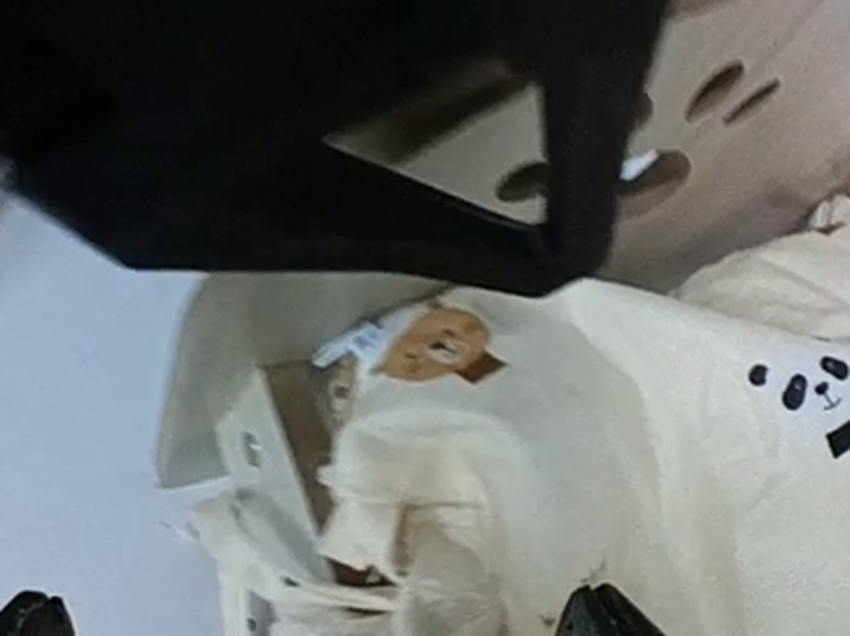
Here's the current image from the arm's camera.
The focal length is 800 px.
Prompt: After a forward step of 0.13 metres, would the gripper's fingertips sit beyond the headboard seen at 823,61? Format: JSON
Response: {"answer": true}

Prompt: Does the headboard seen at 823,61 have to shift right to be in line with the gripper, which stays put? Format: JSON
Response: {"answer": false}

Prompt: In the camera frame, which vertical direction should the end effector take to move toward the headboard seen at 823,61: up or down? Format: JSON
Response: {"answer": "up"}

